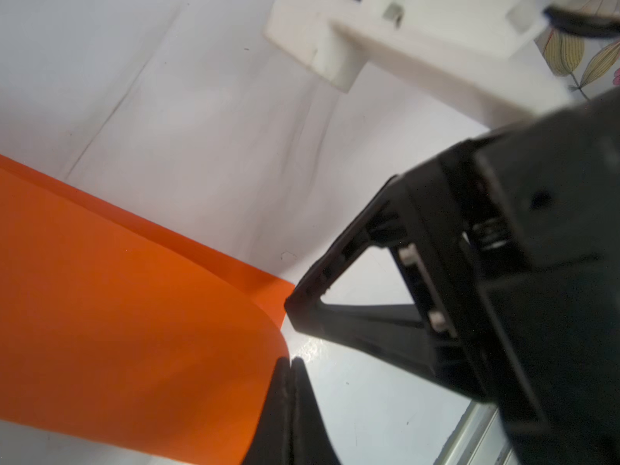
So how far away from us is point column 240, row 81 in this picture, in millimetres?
Estimated at 181 mm.

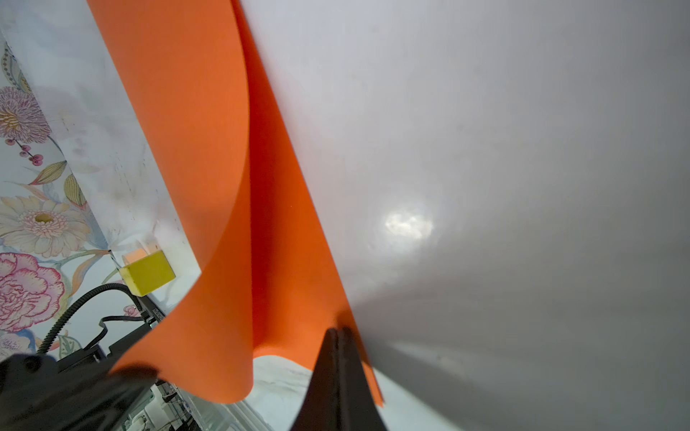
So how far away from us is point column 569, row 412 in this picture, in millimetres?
Estimated at 54 mm.

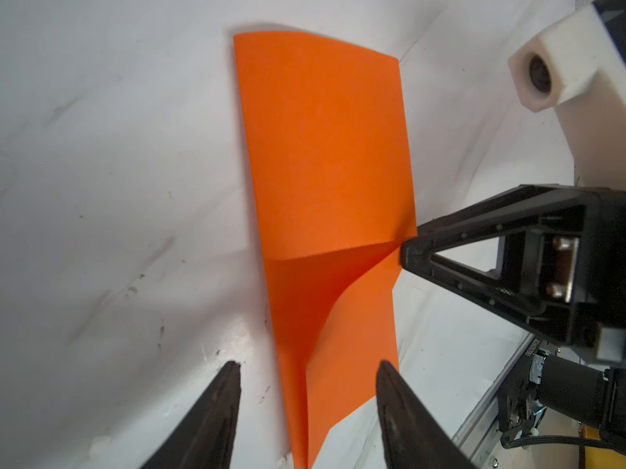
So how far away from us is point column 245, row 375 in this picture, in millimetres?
Estimated at 127 mm.

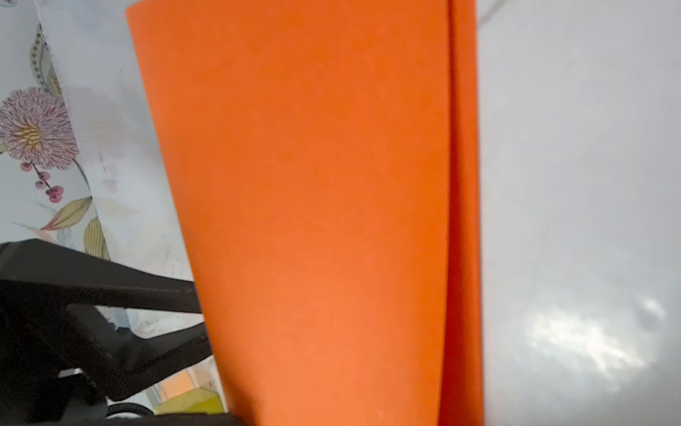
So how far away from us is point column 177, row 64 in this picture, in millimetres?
Estimated at 113 mm.

